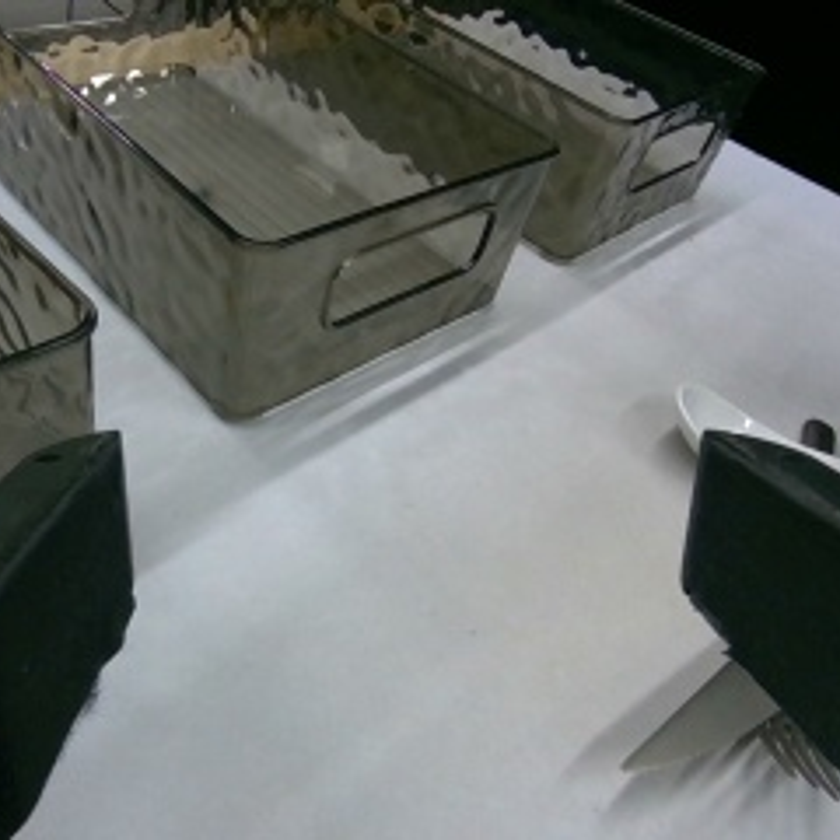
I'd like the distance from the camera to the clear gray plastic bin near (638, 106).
Close to 46.8 cm.
